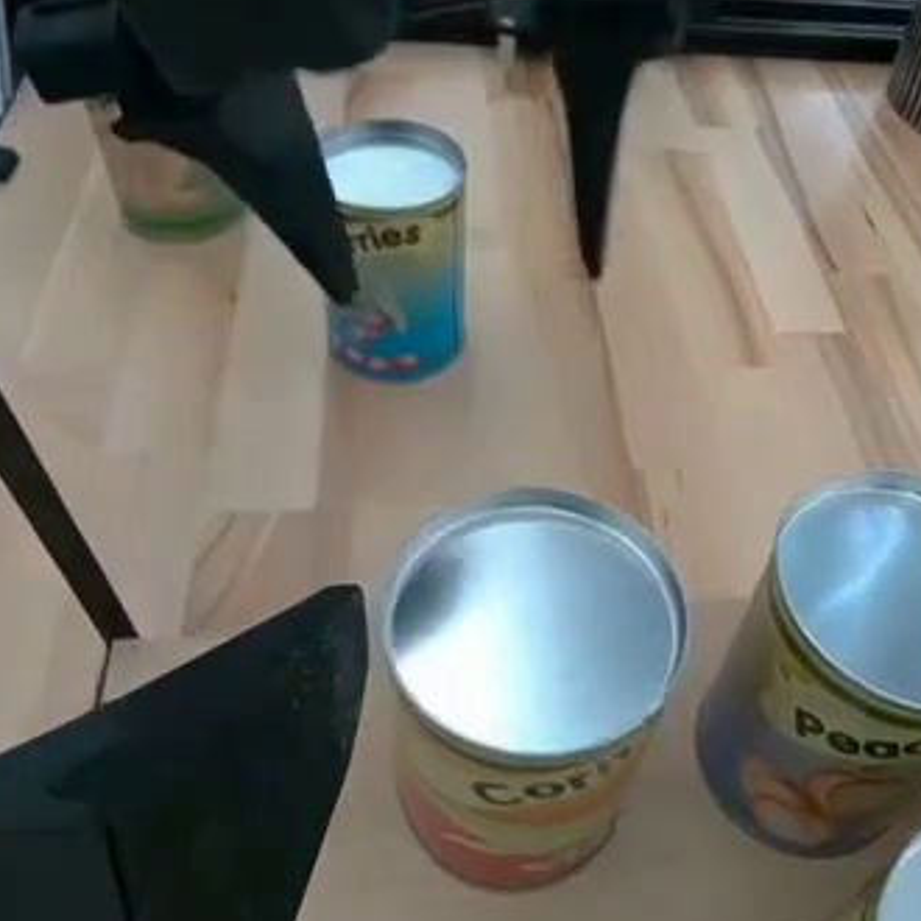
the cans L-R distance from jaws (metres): 0.02 to the left
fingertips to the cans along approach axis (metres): 0.08
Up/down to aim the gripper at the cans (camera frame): down
